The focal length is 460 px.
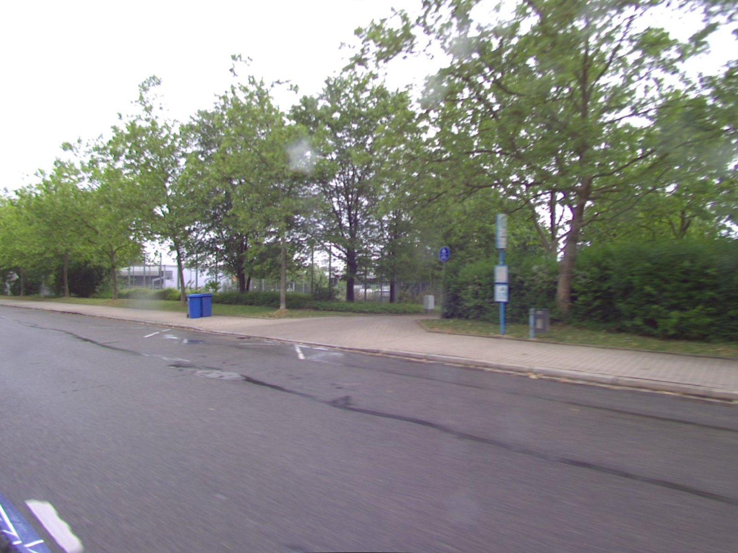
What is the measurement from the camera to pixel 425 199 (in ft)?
56.0

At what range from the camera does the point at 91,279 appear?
4283 centimetres

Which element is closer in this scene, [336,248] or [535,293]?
[535,293]

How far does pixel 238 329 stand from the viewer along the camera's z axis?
17.0 meters

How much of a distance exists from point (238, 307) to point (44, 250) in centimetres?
2255

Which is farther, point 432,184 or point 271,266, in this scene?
point 271,266

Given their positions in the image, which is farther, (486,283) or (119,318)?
(119,318)

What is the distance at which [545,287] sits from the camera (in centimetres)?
1419

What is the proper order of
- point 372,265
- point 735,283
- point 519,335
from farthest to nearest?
1. point 372,265
2. point 519,335
3. point 735,283

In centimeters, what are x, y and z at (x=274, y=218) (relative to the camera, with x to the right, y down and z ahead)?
(-422, -251, 2042)

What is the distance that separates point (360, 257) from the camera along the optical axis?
23.4 metres

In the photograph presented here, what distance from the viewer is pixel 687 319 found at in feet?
36.4

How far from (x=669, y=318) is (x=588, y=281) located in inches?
97.7

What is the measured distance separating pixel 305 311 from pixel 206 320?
496 centimetres

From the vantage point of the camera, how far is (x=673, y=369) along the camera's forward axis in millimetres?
8454

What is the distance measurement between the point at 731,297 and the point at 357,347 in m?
8.64

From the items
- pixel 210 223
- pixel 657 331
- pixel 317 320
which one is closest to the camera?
pixel 657 331

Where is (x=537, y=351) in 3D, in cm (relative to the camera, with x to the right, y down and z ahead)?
(377, 165, 1039)

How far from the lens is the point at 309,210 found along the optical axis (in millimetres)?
22649

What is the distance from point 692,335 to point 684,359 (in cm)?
232

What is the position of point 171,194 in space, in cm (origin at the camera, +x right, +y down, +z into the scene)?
(-1179, -477, 2729)

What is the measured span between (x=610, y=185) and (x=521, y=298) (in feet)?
13.5

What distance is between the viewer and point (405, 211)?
17950 mm
